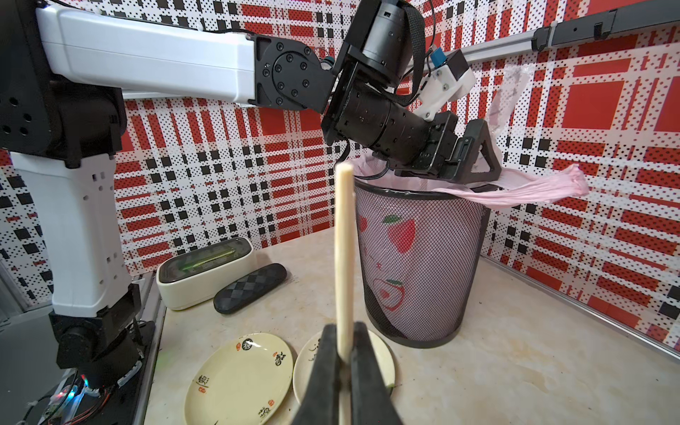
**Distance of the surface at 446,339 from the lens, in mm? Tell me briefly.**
From where the picture was taken, the surface at 446,339 is about 407 millimetres away.

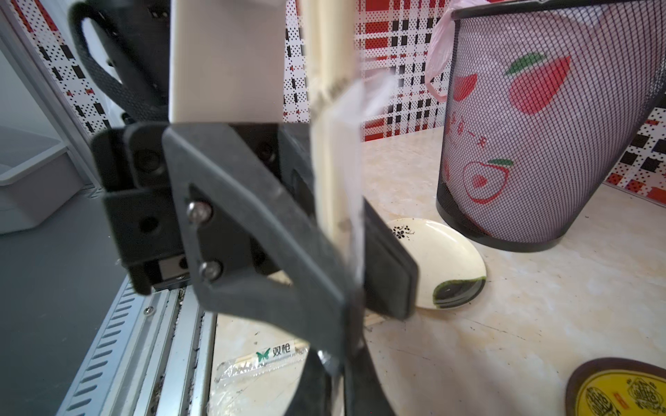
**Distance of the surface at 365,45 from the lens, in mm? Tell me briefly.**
From where the picture was taken, the surface at 365,45 is about 637 millimetres away.

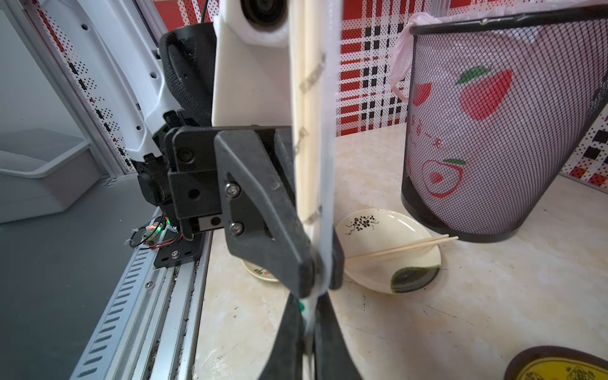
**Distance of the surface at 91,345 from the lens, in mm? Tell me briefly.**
From where the picture was taken, the surface at 91,345 is about 262 millimetres away.

